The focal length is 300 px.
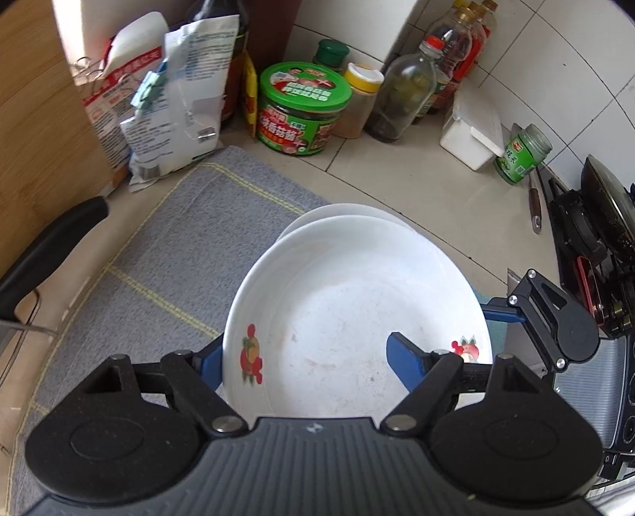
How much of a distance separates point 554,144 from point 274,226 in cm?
90.0

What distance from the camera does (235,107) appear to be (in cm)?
32.8

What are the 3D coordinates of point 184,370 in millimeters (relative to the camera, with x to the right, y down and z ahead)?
(-41, 33, 82)

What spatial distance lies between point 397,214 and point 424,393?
0.301 meters

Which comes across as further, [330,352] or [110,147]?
[110,147]

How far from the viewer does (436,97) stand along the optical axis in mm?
411

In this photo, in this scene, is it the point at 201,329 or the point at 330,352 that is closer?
the point at 330,352

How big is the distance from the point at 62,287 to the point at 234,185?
0.204 metres

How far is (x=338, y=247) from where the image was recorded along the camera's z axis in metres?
0.163

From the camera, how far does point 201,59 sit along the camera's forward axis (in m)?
0.202

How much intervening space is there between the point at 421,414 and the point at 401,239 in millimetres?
122

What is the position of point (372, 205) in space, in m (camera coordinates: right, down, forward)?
(0.070, -0.073, 0.341)

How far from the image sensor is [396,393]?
0.155 m

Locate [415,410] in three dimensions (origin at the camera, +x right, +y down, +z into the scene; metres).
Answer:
(0.025, 0.036, 0.065)

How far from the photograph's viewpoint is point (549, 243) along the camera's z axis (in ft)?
1.538

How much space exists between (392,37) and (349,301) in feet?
1.147

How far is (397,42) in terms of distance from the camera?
0.297 metres

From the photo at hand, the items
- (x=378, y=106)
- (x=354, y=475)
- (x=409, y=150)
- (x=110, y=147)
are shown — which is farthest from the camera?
(x=409, y=150)

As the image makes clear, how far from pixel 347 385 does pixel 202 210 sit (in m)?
0.211

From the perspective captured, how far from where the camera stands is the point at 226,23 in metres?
0.187

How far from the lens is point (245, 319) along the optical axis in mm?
136

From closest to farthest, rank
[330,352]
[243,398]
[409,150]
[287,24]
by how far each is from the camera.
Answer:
[243,398], [330,352], [287,24], [409,150]
